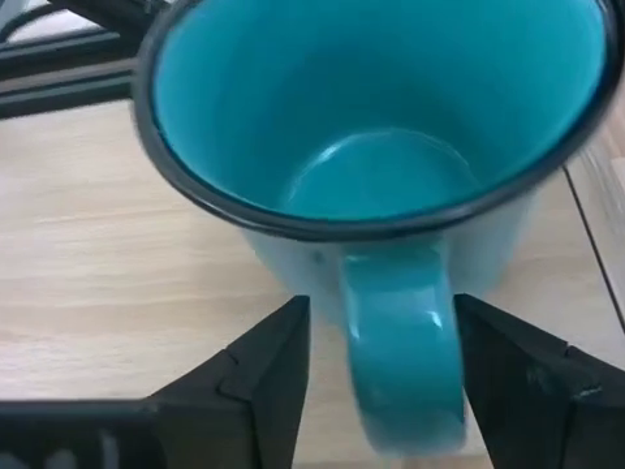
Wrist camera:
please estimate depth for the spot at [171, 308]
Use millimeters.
It's roughly 189 mm from the lens.
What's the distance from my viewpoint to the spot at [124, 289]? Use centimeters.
Maybe 19.9 cm.
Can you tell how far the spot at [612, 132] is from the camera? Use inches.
9.1 in or so.
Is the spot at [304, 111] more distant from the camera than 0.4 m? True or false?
false
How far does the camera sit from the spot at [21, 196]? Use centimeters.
It's 24.3 cm away.
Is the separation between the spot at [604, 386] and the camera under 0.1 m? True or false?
true
